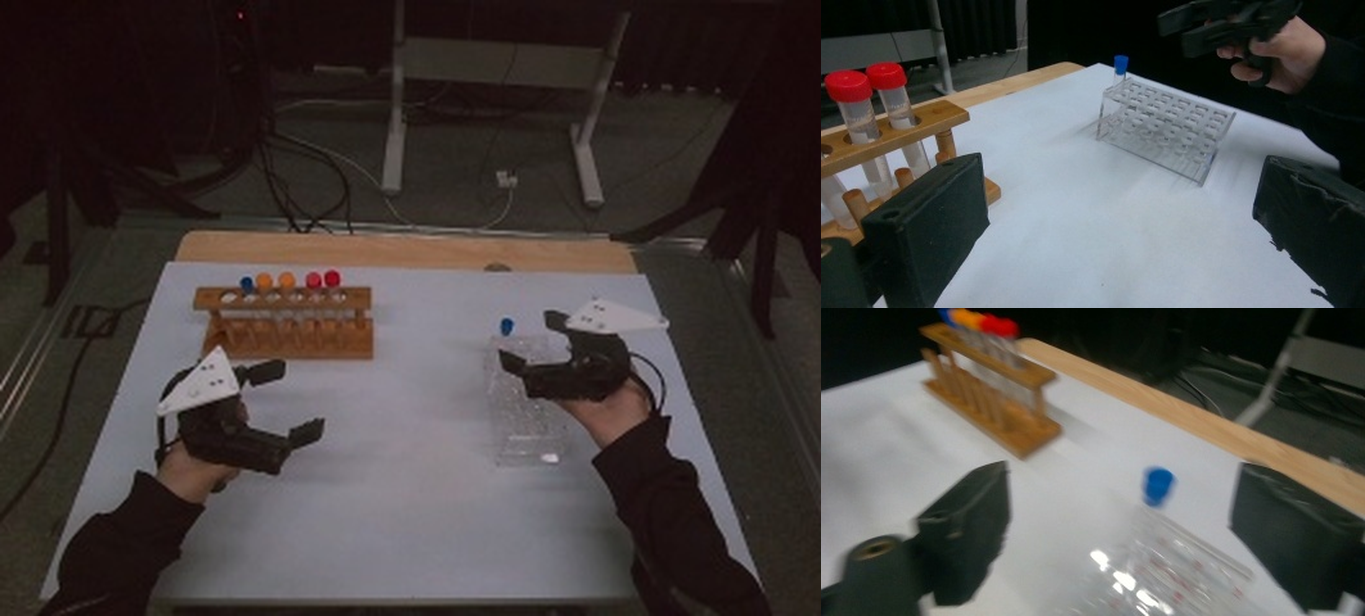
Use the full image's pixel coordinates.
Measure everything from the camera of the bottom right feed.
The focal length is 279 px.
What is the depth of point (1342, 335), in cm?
140.4
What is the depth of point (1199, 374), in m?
1.78
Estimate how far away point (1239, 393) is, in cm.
161.8
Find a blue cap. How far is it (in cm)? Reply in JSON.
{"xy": [1157, 484], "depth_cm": 14.9}
